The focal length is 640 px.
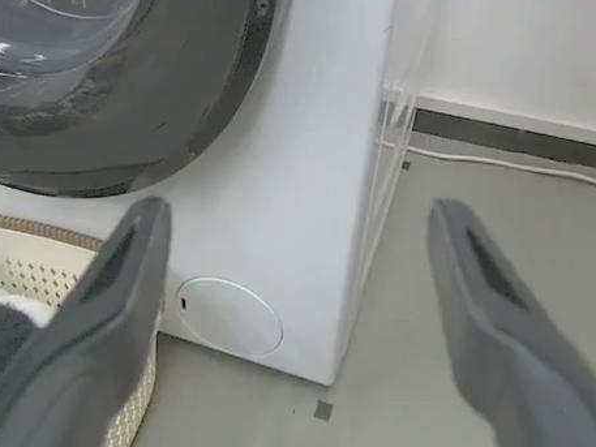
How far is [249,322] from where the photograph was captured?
631 millimetres

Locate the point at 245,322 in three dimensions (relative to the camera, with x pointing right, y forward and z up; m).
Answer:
(-0.051, 0.633, -0.095)

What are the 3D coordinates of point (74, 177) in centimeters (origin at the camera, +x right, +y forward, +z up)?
(-17.8, 50.7, 3.7)

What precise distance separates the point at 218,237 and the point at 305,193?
0.106m

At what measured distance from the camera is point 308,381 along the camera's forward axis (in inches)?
27.53

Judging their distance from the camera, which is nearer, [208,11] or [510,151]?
[208,11]

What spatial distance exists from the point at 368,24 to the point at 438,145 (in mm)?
670

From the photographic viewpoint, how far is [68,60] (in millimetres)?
498

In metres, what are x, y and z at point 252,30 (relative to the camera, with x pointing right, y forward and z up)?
(-0.027, 0.377, 0.116)

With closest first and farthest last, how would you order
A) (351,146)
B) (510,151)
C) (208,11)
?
(208,11), (351,146), (510,151)

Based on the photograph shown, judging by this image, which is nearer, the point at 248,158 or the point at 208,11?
the point at 208,11

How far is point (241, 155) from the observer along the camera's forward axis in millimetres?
497

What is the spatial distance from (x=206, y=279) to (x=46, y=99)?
0.220 meters

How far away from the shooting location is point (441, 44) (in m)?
0.946

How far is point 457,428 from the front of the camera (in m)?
0.670

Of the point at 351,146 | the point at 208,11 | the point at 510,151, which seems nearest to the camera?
the point at 208,11

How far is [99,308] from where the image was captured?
3.36 inches

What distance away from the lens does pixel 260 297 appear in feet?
1.973

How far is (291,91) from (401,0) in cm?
9.7

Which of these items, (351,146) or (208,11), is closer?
(208,11)

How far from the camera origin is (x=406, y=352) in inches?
28.98

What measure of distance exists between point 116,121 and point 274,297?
0.224m

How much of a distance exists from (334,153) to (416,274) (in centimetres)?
39.7
